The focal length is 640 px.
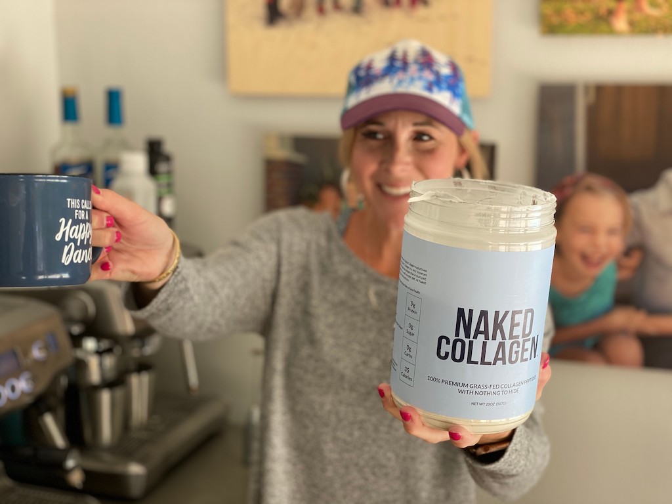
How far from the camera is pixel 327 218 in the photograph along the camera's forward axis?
958 mm

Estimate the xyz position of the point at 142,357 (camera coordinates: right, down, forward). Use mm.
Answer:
(-437, 237, 1438)

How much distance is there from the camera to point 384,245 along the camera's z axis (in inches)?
34.6

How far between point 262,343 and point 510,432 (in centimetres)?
84

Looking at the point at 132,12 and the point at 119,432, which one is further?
the point at 132,12

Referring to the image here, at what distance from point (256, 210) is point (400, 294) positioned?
864mm

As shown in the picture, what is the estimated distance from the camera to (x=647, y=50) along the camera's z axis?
3.46 feet

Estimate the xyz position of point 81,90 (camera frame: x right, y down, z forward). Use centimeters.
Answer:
(-57, -36, 144)

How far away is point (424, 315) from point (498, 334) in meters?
0.06

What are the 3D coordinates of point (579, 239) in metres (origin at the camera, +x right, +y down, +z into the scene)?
(0.42, -0.02, 1.11)

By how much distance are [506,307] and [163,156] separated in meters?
0.95

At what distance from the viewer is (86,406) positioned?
3.67 feet

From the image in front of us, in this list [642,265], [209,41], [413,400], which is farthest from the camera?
[209,41]

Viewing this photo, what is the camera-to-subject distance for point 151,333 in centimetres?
115

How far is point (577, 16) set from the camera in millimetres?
1068

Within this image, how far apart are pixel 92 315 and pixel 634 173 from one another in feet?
3.10

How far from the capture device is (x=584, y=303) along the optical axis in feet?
3.70

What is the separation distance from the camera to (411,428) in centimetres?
51

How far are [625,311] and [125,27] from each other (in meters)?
1.15

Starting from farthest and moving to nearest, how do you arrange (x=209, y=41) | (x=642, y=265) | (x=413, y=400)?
1. (x=209, y=41)
2. (x=642, y=265)
3. (x=413, y=400)

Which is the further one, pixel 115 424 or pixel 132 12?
pixel 132 12

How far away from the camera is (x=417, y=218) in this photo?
0.51 meters

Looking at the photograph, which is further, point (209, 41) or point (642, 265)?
point (209, 41)
